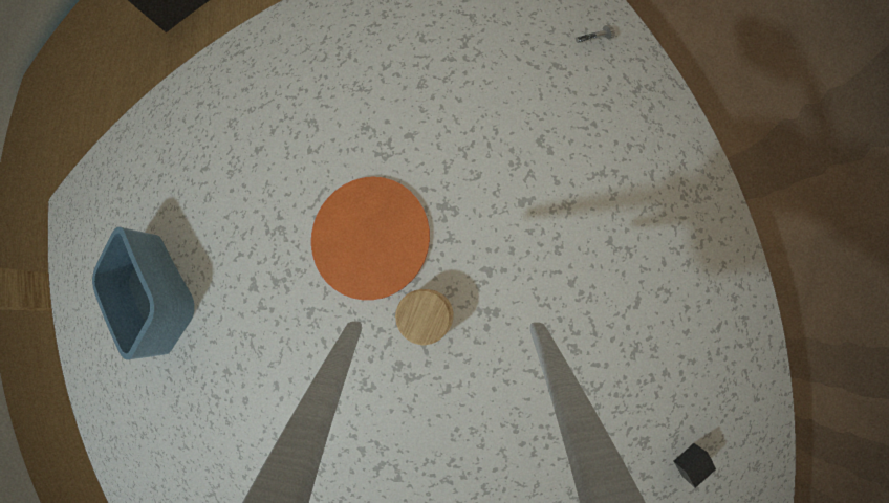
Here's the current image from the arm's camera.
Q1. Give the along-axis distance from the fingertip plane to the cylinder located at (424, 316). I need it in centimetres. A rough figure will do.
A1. 7

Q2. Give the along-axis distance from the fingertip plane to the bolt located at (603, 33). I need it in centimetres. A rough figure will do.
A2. 20

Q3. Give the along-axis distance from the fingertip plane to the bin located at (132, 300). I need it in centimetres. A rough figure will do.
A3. 11

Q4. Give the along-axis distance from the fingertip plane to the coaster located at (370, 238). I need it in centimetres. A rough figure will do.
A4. 12

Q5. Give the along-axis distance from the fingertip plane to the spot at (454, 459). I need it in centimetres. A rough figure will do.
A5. 3

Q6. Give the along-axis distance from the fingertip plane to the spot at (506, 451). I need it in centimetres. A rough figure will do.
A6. 3

